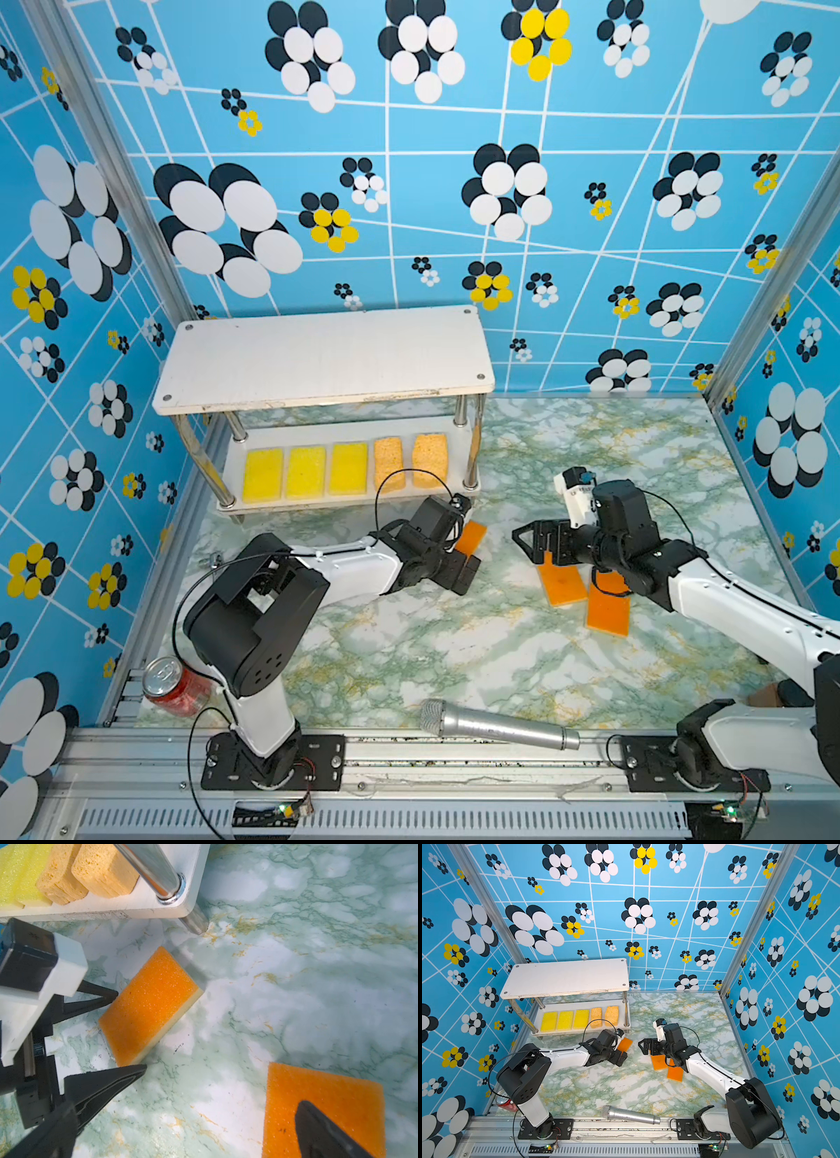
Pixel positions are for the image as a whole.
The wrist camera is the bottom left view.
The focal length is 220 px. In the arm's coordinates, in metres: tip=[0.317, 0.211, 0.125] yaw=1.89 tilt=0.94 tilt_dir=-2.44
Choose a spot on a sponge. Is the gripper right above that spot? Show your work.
Sponge: at (333, 1095)
Going straight down, the gripper lands at: (244, 1095)
Gap right in the picture: about 0.063 m
Gap up in the picture: about 0.002 m
Picture right, in the arm's axes = (cos(yaw), sin(yaw)) = (cos(1.89), sin(1.89)) = (-0.314, 0.949)
Picture up, in the arm's axes = (-sin(yaw), cos(yaw)) = (-0.949, -0.314)
Move = gap right * picture right + gap up * picture up = 0.063 * (-0.314, 0.949) + 0.002 * (-0.949, -0.314) = (-0.022, 0.059) m
New position = tip + move = (0.317, 0.211) + (-0.022, 0.059) = (0.295, 0.270) m
Length of the move = sqrt((-0.022)^2 + 0.059^2) = 0.063 m
Lined up (within 0.02 m)? 0.063 >= 0.02, so no
